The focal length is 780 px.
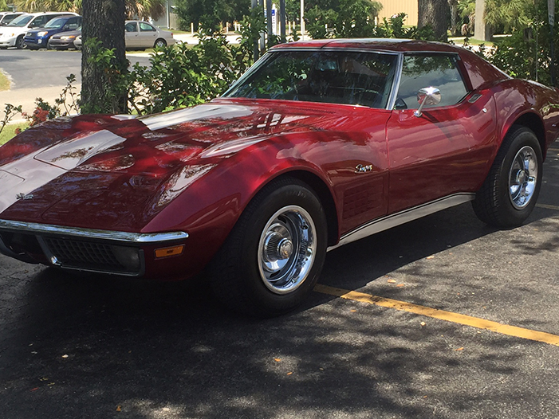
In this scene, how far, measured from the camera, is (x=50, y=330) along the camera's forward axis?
425cm

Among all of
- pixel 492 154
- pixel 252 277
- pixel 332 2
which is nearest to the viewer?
pixel 252 277

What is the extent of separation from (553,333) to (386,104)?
6.04 feet

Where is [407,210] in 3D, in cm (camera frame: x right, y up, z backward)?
(85, -1, -517)

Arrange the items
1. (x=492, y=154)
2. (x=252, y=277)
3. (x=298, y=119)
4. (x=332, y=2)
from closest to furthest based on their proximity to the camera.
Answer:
(x=252, y=277), (x=298, y=119), (x=492, y=154), (x=332, y=2)

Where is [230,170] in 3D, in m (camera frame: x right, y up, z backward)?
(-0.25, 0.20, -4.01)

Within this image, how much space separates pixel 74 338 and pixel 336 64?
104 inches

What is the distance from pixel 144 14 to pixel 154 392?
42.5 metres

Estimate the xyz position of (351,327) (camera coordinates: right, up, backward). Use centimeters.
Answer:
(39, -65, -426)

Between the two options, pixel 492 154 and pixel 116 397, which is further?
pixel 492 154

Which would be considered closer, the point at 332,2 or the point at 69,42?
the point at 69,42

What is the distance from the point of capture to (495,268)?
17.3 ft

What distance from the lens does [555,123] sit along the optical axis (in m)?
6.67

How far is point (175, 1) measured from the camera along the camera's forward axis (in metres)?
64.1

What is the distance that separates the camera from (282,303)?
4340 millimetres

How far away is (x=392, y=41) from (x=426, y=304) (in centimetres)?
219

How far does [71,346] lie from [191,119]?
1728 mm

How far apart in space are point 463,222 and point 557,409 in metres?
3.28

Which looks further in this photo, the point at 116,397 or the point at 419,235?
the point at 419,235

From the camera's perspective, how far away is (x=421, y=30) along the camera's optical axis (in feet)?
36.4

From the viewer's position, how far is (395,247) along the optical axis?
229 inches

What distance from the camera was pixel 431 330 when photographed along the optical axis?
13.8 feet

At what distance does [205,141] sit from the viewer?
4.40 m
